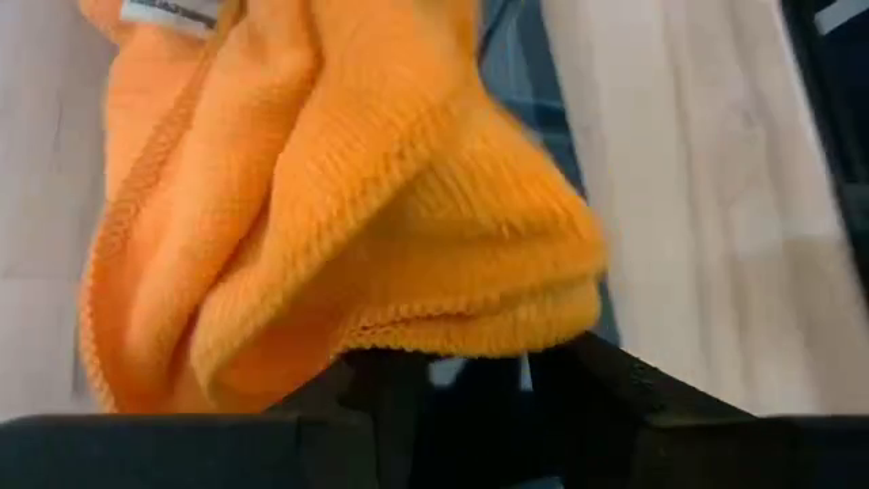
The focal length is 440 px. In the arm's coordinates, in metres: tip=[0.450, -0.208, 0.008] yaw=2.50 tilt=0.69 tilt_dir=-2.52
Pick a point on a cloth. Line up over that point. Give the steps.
Cloth: at (355, 204)
Spot straight below the gripper: (479, 326)
Gap right in the image ≈ -0.034 m
Gap up in the image ≈ 0.013 m
Image right, in the arm's axes = (cos(yaw), sin(yaw)) = (cos(2.50), sin(2.50)) = (-0.801, 0.598)
Image up, in the arm's axes = (-sin(yaw), cos(yaw)) = (-0.598, -0.801)
Move = gap right × image right + gap up × image up = -0.034 × (-0.801, 0.598) + 0.013 × (-0.598, -0.801) = (0.019, -0.031) m
New position = tip + move = (0.450, -0.208) + (0.019, -0.031) = (0.469, -0.239) m
Distance to move = √(0.019² + (-0.031)²) = 0.036 m
Already lined up (within 0.02 m)? 0.036 ≥ 0.02, so no
